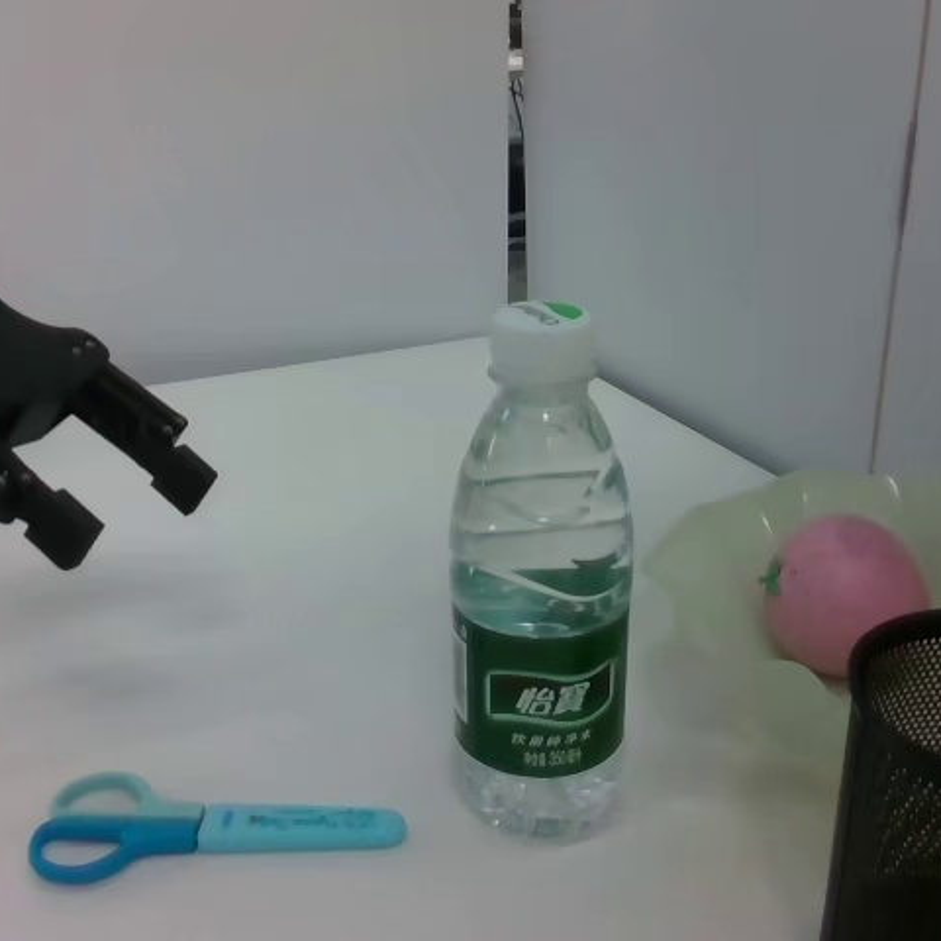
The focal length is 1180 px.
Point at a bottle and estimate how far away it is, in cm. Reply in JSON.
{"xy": [540, 514], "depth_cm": 35.9}
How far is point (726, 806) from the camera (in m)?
0.422
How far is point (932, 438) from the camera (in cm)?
57.8
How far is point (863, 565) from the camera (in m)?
0.471
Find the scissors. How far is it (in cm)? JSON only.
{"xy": [161, 828], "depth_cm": 40.1}
